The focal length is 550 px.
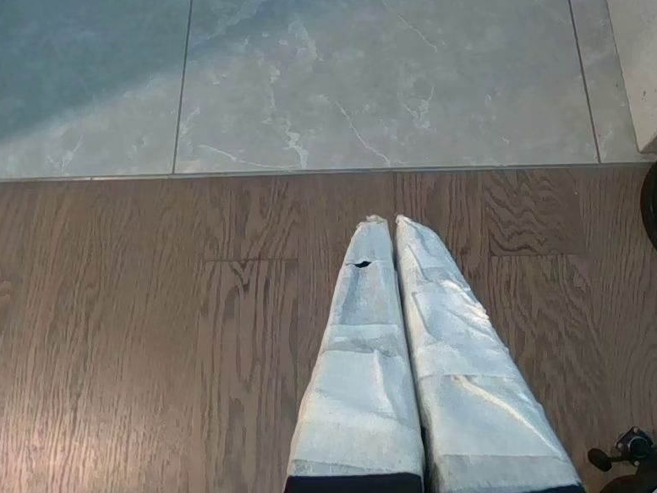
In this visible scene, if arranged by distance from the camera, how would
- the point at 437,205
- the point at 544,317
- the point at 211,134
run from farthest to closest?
the point at 211,134 > the point at 437,205 > the point at 544,317

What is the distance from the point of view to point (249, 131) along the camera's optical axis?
827 millimetres

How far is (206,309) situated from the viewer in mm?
733

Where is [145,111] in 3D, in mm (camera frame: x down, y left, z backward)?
(-206, 279, -848)

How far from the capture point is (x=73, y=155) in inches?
32.43

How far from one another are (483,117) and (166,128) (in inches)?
18.70

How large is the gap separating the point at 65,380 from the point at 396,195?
1.653 feet

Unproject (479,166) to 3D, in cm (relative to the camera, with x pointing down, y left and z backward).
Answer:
(-11.5, -21.6, -79.0)

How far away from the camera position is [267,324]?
723mm

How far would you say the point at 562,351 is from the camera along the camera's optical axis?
0.69 meters

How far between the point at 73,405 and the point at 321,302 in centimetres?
34.1

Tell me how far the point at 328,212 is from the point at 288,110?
0.18m

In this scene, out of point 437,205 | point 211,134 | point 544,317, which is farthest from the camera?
point 211,134

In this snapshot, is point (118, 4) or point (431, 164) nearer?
point (431, 164)

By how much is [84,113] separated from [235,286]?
371 millimetres

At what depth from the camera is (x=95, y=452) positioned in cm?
67.6

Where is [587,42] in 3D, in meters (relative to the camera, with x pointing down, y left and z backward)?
(-0.320, -0.406, -0.858)

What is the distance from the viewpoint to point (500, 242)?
74.8 cm

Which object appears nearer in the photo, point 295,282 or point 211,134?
point 295,282

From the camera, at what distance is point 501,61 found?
2.799 ft

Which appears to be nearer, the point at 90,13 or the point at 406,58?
the point at 406,58

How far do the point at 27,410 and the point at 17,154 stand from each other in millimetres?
379

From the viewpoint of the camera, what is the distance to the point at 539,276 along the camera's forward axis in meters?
0.73
